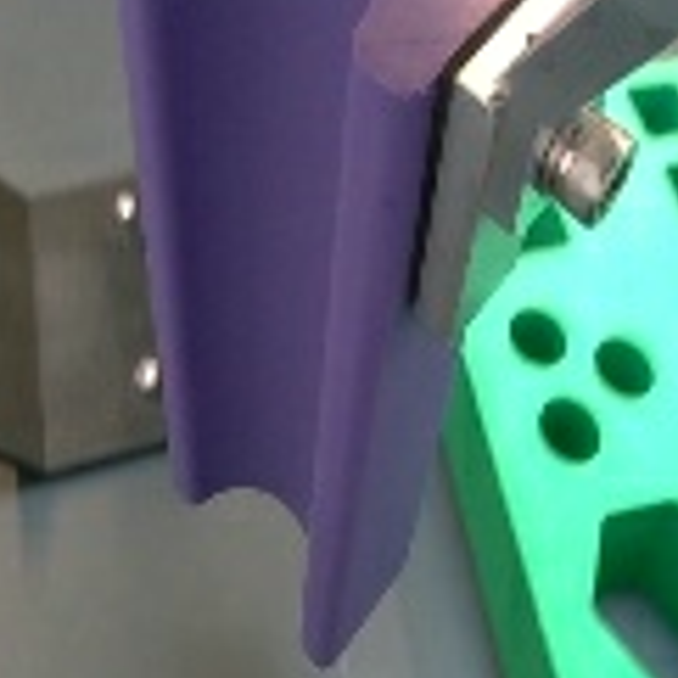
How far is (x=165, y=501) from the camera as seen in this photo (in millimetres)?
348

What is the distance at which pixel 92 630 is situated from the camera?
32.1cm

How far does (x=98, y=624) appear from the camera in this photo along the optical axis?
32.2 centimetres

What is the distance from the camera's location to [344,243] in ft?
0.421

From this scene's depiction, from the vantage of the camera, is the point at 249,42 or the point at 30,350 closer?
the point at 249,42

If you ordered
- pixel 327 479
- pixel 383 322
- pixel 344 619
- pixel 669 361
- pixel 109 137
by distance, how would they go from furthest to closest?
pixel 109 137, pixel 669 361, pixel 344 619, pixel 327 479, pixel 383 322

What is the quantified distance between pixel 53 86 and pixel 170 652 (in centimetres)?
25.2

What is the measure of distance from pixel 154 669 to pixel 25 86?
0.853 feet

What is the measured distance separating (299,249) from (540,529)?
0.496 ft

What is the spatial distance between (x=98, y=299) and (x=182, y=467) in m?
0.171

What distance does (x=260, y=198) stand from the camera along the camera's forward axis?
6.82 inches

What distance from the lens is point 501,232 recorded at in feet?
0.407

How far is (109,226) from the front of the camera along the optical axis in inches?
15.93

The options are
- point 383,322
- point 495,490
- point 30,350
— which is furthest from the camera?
point 30,350

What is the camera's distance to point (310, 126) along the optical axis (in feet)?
0.517

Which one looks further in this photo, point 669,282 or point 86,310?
point 86,310

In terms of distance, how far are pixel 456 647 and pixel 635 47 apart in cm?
24.9

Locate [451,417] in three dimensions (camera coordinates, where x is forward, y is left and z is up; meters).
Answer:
(0.351, -0.044, -0.023)

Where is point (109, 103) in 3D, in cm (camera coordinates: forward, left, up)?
(45.6, 12.3, 9.4)

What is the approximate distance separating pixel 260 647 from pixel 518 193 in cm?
23.5

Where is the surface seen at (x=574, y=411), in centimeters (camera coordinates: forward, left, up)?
(32.4, -8.4, -2.0)

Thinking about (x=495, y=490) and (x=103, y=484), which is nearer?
(x=495, y=490)

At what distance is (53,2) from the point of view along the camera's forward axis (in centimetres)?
49.3
